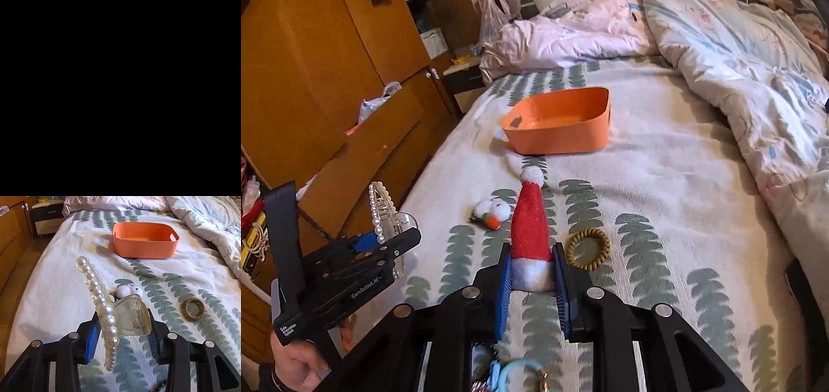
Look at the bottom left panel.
### Could you estimate how much farther the surface at <115, 208> is from the camera than the surface at <110, 276>?
1. 60.8 centimetres 2. 8.4 centimetres 3. 31.4 centimetres 4. 16.2 centimetres
3

### If you stretched a string from the bed @ <193, 272> straight to the surface at <196, 341>, how long would it be?
1. 20.1 centimetres 2. 5.7 centimetres 3. 3.0 centimetres 4. 10.7 centimetres
1

### Is the bed @ <193, 272> more than 10 centimetres from where the picture was taken?
1. Yes 2. No
1

